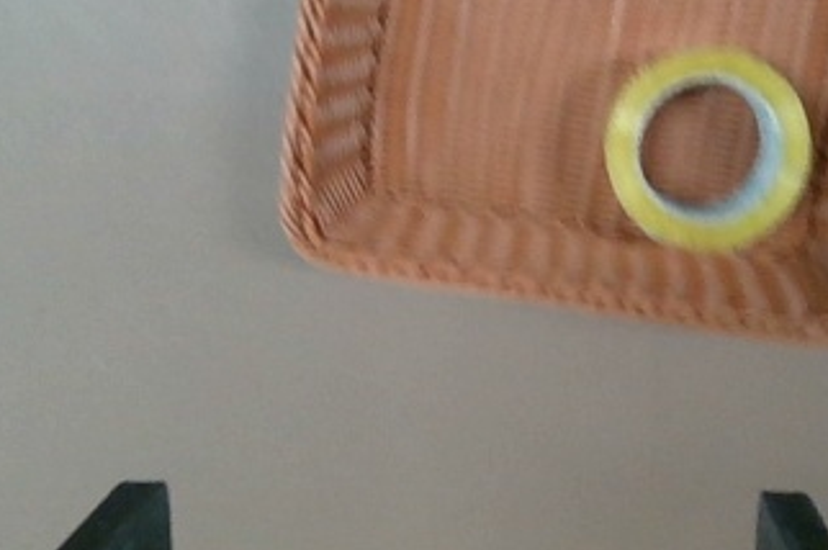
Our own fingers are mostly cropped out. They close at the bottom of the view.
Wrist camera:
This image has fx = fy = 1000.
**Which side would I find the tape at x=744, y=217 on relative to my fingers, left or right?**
Right

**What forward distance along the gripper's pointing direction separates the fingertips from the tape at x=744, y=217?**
40.1cm

